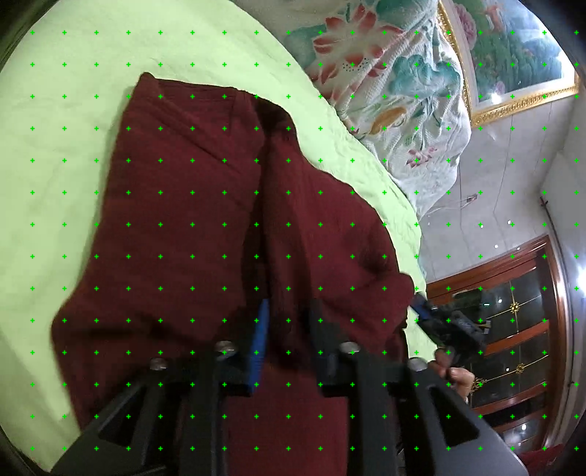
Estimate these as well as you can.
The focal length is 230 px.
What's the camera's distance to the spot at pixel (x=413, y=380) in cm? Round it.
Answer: 6
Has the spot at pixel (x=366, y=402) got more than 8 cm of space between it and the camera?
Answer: No.
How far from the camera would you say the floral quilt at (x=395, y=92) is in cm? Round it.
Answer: 40
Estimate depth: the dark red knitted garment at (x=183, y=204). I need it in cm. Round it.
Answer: 11
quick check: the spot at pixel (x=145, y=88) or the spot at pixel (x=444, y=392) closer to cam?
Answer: spot at pixel (x=444, y=392)
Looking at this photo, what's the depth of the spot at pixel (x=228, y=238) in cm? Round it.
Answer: 13
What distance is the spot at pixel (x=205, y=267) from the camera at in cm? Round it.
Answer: 11
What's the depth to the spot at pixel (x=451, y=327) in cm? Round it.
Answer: 25
